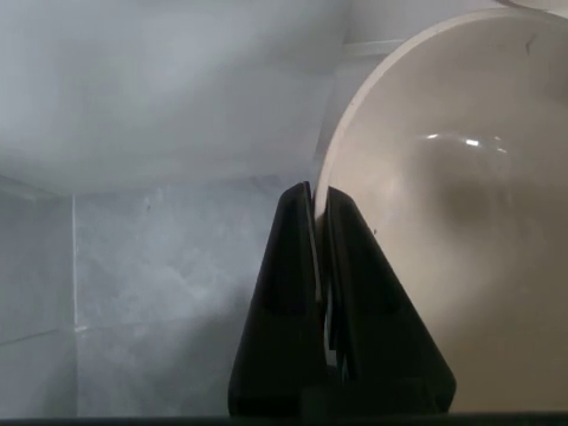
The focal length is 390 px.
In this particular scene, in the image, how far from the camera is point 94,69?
0.823 ft

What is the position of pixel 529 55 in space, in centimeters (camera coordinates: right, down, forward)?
(8.8, -5.7, 13.8)

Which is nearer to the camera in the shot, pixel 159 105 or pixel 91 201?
pixel 159 105

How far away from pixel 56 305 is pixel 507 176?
0.673 metres

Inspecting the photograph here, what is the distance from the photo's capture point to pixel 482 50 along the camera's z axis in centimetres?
13.6

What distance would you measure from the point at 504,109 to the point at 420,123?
0.114 ft

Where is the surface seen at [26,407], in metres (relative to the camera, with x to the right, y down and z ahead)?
(-0.360, 0.272, 0.534)

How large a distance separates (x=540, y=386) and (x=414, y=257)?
0.064 m

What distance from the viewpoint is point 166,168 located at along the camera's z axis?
1.664 ft

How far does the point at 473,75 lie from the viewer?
0.147 meters

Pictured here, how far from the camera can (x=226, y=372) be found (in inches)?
26.18

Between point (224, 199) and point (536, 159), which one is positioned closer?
point (536, 159)

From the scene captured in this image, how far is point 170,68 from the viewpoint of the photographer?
25.8cm

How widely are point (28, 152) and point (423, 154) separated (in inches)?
15.61

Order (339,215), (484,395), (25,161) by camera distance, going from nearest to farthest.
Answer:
1. (339,215)
2. (484,395)
3. (25,161)

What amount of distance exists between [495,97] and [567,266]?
77mm

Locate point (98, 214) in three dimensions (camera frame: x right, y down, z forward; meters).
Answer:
(-0.328, 0.003, 0.684)

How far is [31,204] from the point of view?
0.561 meters

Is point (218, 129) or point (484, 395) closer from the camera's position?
point (484, 395)

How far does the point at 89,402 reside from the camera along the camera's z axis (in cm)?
65.0

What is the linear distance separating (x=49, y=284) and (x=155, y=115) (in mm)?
423

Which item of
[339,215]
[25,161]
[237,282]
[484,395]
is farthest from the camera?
[237,282]

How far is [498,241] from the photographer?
169mm
